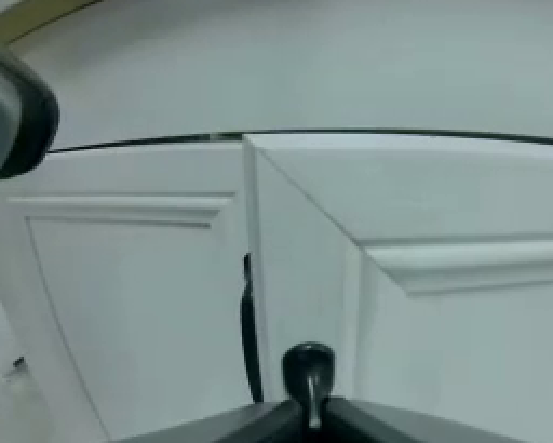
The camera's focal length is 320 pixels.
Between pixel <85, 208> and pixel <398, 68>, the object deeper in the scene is pixel <85, 208>.
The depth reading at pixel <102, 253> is 245 mm.
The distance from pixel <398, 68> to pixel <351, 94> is 26 mm.
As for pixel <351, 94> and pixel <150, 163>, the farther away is pixel <150, 163>.
